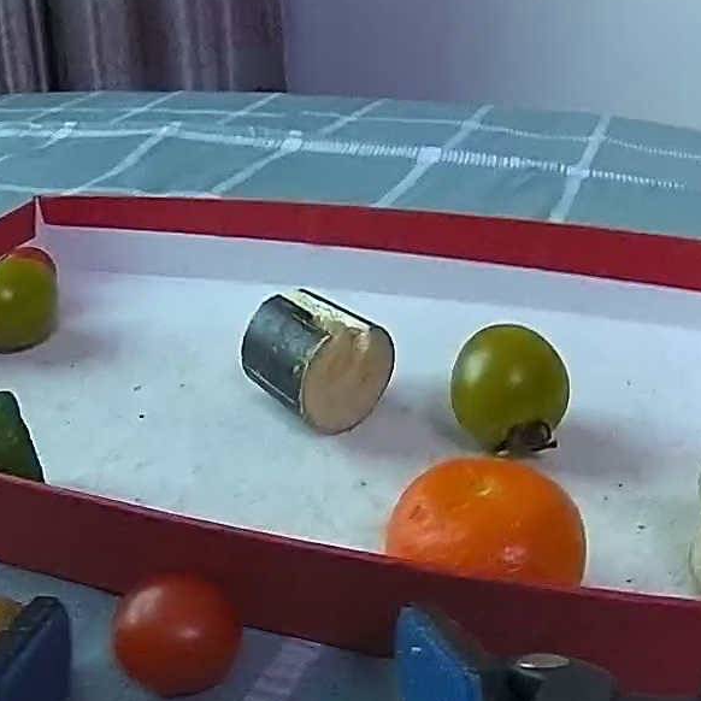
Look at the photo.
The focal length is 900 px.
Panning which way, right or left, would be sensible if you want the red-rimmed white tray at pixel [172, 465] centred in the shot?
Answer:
left
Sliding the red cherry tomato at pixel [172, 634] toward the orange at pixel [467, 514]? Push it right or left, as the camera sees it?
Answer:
right
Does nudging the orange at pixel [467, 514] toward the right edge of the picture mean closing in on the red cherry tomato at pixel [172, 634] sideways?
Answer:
no
